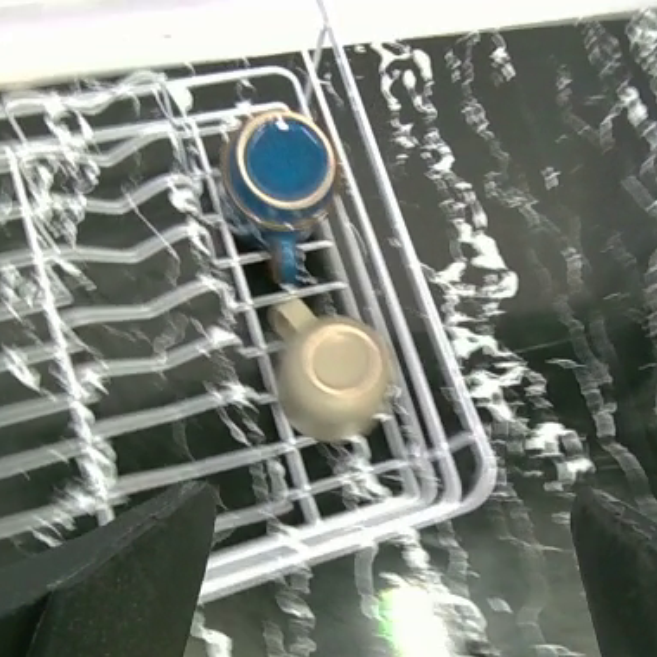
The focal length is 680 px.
With y pointing up, when moving the mouse from the tan cup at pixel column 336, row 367 to the mug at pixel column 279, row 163, is the vertical offset positive or negative?
Positive.

If the camera pans left, will the rack at pixel column 63, row 350 drift toward the middle of the frame?
Yes.

Reading the image line by line, starting at the top like a page of text, which of the mug or the tan cup comes later?
The tan cup.

